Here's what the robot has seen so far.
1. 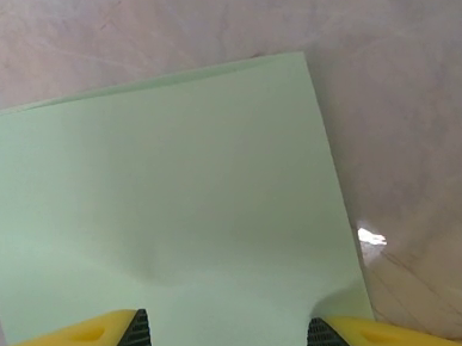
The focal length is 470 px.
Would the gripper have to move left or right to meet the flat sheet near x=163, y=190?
left
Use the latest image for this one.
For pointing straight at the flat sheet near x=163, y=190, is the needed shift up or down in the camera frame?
up
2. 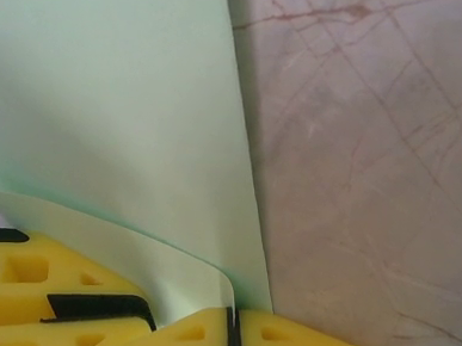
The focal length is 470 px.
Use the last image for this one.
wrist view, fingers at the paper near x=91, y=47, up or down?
up
